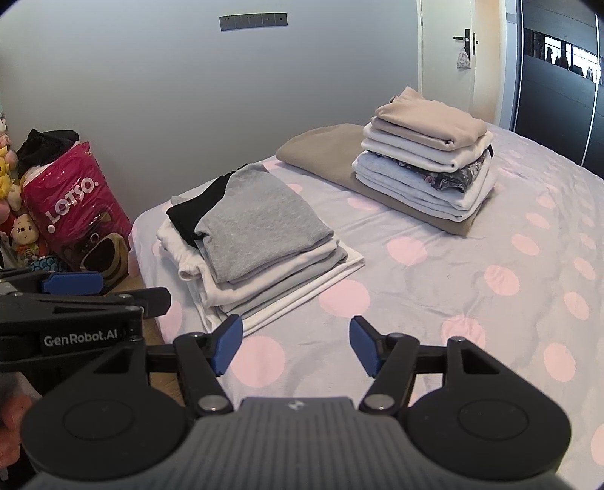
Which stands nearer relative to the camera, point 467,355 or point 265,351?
point 467,355

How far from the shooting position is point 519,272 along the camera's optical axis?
37.8 centimetres

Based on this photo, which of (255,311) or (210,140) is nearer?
(255,311)

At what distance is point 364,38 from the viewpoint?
1480 millimetres

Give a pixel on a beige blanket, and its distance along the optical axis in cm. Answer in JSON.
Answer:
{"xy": [324, 150], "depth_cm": 65.9}

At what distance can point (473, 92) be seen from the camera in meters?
1.587

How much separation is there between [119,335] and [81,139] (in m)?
1.462

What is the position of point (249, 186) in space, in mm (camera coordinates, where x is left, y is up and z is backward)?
(83, 117, -476)

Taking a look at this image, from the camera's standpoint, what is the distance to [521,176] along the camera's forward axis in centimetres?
63.7

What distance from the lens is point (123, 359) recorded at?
0.242 feet

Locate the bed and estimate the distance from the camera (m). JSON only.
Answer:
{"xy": [471, 294], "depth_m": 0.363}

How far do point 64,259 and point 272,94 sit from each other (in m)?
1.414

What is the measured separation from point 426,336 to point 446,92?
238.3cm

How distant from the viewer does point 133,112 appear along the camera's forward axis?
108.8 centimetres

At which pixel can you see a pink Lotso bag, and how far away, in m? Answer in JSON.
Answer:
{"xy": [79, 203], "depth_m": 0.942}

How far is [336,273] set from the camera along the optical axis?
15.99 inches

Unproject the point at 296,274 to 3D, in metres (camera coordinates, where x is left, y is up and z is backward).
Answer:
(0.001, -0.028, -0.372)

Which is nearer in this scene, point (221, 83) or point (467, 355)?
point (467, 355)

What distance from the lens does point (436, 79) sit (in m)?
1.870

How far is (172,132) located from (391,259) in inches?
51.54
